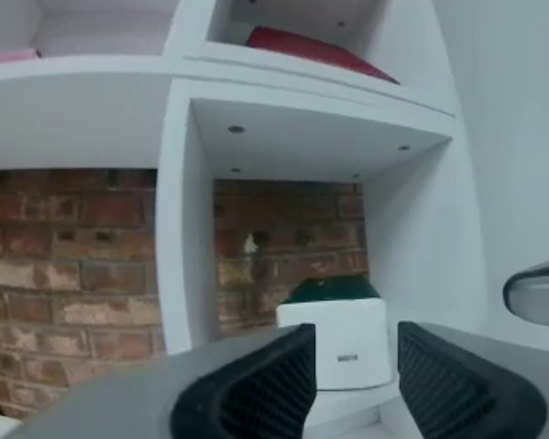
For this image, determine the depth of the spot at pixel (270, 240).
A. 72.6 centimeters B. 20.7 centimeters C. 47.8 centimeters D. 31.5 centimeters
C.
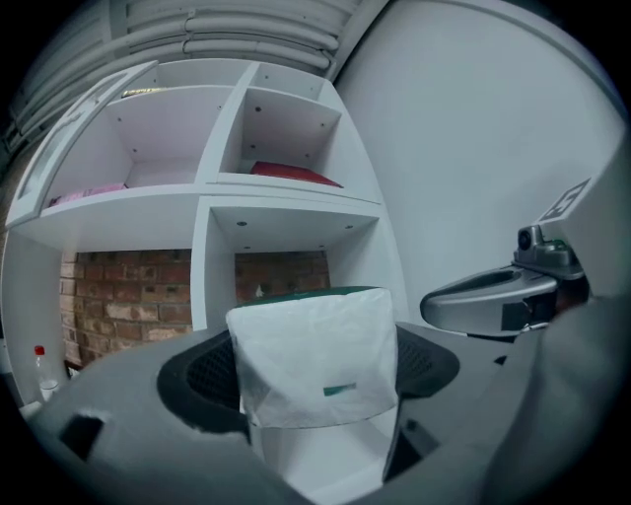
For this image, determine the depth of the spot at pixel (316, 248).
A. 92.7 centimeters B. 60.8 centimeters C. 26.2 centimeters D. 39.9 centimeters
D.
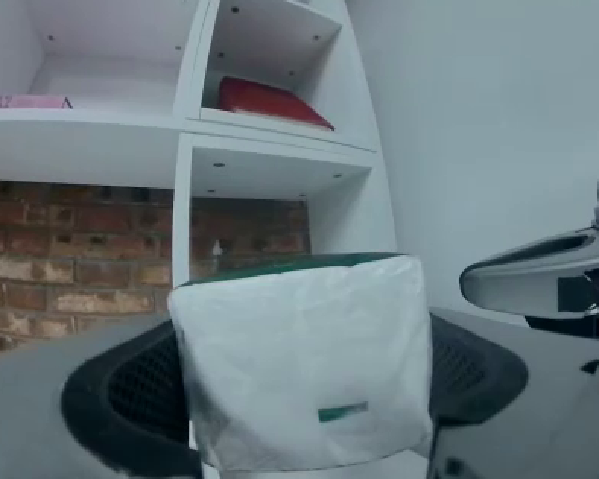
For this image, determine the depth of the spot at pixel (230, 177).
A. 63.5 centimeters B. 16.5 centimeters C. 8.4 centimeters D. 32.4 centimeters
D.
